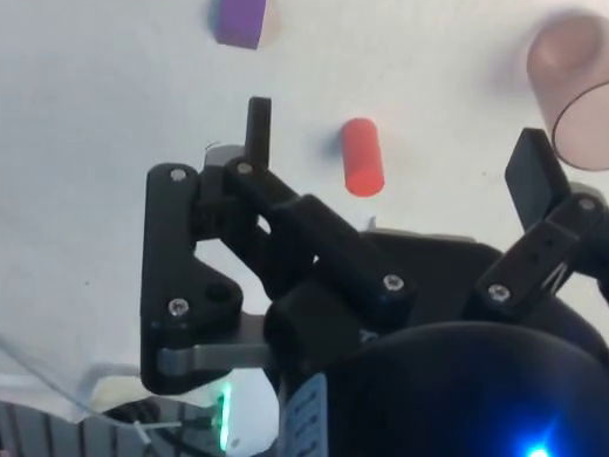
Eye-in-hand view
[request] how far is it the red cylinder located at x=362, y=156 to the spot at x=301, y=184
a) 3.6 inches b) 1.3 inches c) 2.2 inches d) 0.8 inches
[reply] a)
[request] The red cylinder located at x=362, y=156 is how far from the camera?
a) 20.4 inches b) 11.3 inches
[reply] a)
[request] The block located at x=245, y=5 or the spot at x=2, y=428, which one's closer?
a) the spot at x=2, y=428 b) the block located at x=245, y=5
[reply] b)
